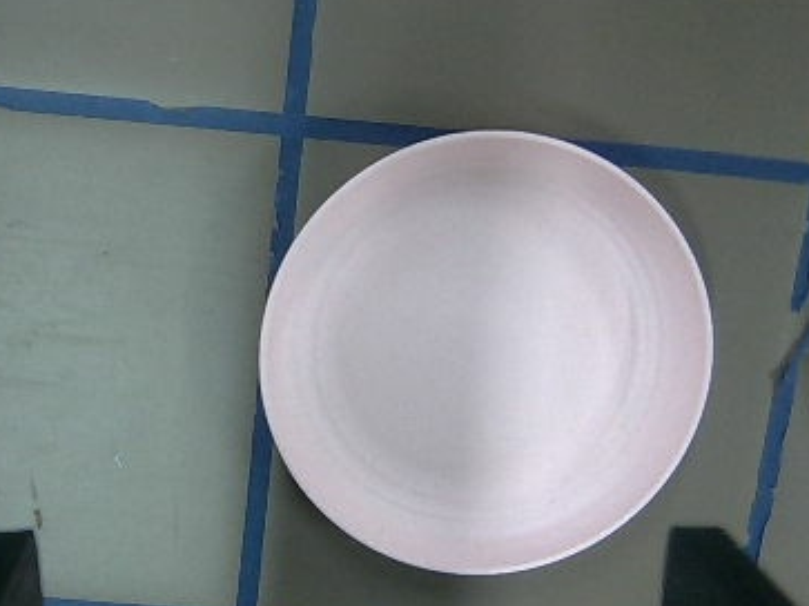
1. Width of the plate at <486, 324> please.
It's about 19.7cm across.
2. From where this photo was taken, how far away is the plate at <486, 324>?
Roughly 47.2cm from the viewpoint.
